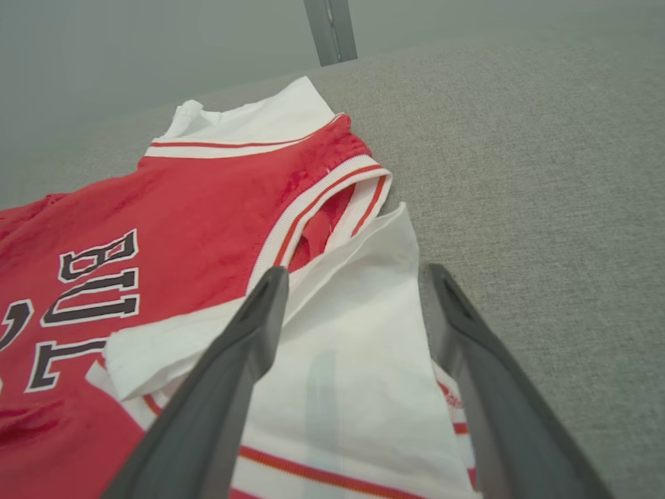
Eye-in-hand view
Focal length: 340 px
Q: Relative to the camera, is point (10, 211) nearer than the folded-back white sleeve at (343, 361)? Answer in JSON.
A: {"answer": false}
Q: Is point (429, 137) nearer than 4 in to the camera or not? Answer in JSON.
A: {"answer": false}
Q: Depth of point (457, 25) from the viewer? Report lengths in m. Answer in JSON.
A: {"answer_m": 0.614}
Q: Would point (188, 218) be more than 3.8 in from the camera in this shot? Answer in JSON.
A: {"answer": true}
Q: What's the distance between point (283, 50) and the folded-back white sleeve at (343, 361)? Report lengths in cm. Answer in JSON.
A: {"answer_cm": 68.3}
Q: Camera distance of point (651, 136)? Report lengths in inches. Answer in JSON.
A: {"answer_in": 7.3}
